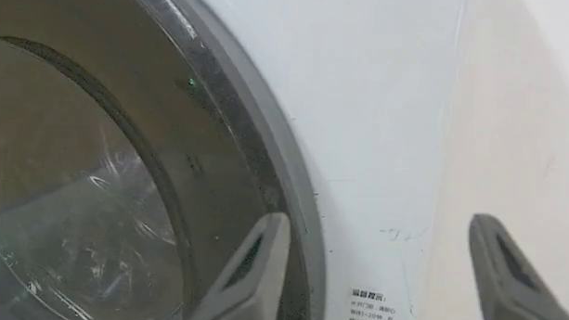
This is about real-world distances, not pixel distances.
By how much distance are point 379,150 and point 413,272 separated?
7.9 centimetres

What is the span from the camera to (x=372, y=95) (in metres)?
0.255

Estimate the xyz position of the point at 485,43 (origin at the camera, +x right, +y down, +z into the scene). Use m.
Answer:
(0.311, -0.184, 0.685)

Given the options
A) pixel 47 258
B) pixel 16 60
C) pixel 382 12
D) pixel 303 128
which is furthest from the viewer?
pixel 47 258

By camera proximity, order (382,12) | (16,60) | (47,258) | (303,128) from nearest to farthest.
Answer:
(382,12) → (303,128) → (16,60) → (47,258)

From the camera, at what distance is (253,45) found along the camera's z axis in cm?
27.3

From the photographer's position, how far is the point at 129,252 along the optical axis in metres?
0.402

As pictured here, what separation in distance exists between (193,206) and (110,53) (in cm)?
9.4

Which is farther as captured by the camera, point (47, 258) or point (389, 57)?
point (47, 258)

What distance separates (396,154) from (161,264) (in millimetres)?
230

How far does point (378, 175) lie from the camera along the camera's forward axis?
0.264m

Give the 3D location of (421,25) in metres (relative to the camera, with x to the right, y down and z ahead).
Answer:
(0.070, -0.069, 0.232)

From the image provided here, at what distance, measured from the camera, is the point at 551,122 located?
2.197 feet

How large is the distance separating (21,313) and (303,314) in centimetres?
32.9

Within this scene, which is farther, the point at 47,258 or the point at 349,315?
the point at 47,258

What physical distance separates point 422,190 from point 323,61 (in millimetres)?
92

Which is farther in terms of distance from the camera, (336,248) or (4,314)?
(4,314)

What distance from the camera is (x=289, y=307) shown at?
0.840 ft

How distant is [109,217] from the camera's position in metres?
0.400

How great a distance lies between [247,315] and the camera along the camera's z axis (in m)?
0.083

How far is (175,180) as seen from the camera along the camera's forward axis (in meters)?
0.285

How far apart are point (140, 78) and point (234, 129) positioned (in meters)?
0.063

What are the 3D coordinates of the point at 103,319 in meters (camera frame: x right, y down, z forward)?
(-0.160, 0.143, 0.427)
